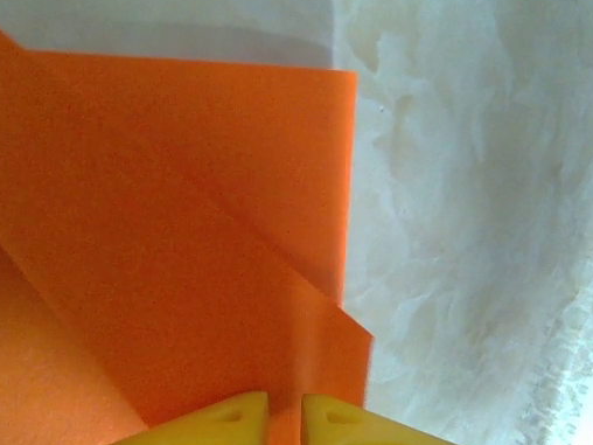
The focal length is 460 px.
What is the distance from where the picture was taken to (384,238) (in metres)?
0.133

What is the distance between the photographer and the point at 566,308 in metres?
0.292

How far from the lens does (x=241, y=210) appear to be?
82 mm

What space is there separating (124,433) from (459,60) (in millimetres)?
132

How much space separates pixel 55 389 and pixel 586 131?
0.261 metres

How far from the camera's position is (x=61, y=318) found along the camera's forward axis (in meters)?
0.065

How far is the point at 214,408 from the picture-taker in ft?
0.259

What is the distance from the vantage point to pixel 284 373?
9.2cm

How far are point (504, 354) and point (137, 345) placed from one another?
8.21 inches

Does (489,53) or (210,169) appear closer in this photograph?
(210,169)

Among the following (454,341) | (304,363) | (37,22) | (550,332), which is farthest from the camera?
(550,332)

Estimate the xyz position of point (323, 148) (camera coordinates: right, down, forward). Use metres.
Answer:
(0.005, -0.015, 0.093)

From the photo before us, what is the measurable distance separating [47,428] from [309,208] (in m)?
0.060

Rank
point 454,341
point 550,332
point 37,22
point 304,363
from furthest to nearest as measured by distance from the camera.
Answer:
point 550,332 → point 454,341 → point 304,363 → point 37,22

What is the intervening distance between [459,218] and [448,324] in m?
0.042

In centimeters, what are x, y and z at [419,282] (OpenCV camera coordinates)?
(4.1, 2.0, 15.2)

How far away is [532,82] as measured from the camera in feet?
0.593

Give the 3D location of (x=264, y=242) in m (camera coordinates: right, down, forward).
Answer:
(-0.006, 0.004, 0.087)

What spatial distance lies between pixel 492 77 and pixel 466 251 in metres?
0.061

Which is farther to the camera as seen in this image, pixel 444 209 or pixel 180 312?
pixel 444 209

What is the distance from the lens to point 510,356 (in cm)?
23.5

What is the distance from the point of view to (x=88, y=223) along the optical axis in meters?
0.063

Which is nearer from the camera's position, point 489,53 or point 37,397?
point 37,397
